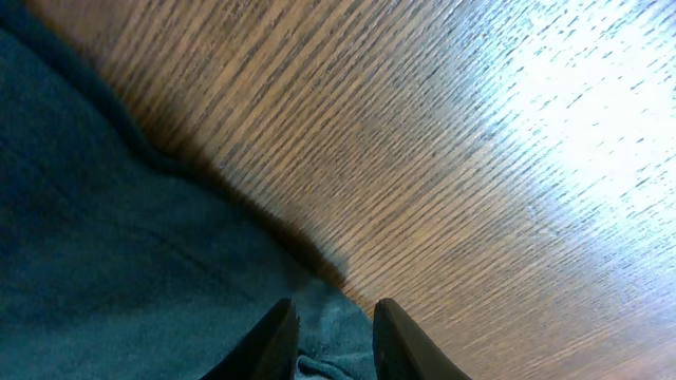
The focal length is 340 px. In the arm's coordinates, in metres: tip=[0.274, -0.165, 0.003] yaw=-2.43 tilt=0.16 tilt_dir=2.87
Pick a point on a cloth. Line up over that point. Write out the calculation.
Cloth: pixel (106, 243)
Spot straight below the gripper: (331, 281)
Gap right in the picture ≈ -0.058 m
Gap up in the picture ≈ 0.021 m
Picture right, in the arm's axes = (cos(yaw), sin(yaw)) = (cos(-2.43), sin(-2.43)) = (-0.757, -0.653)
Picture up, in the arm's axes = (-sin(yaw), cos(yaw)) = (0.653, -0.757)
Move = gap right · picture right + gap up · picture up = -0.058 · (-0.757, -0.653) + 0.021 · (0.653, -0.757) = (0.058, 0.022) m
Goal = tip + move = (0.274, -0.165) + (0.058, 0.022) = (0.332, -0.143) m
Length of the move = √(0.058² + 0.022²) = 0.062 m
Already lined up (within 0.02 m)? 0.062 ≥ 0.02, so no
